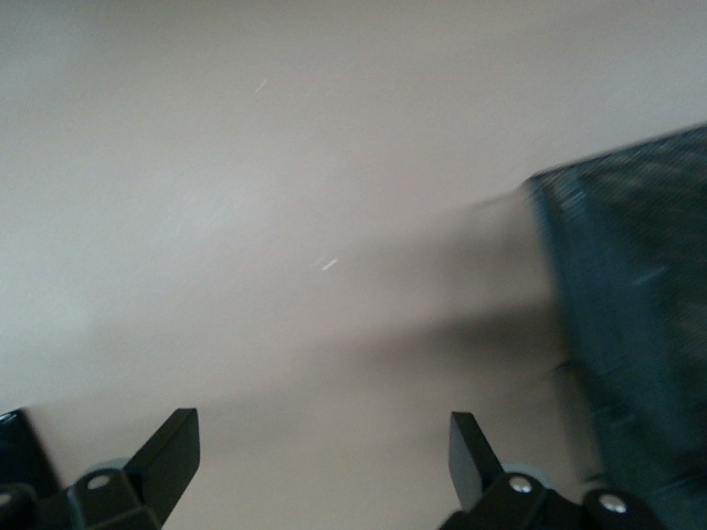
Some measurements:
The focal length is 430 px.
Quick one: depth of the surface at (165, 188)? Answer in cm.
31.4 centimetres.
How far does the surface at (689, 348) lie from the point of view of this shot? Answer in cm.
19.5 centimetres.
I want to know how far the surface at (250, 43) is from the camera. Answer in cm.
29.9 centimetres.
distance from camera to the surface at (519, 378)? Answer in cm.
31.0 centimetres.
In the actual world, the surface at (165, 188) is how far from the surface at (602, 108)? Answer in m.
0.313 metres.
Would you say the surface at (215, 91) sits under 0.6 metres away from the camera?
Yes.
